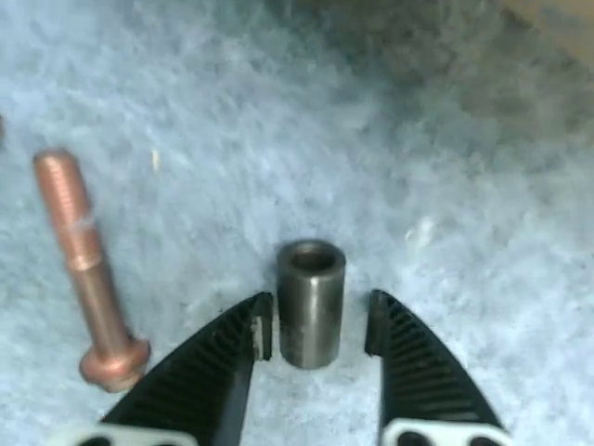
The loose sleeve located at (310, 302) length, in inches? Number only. 1.5
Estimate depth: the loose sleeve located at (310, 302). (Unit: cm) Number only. 10.5
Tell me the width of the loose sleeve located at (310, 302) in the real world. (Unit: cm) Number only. 1.7
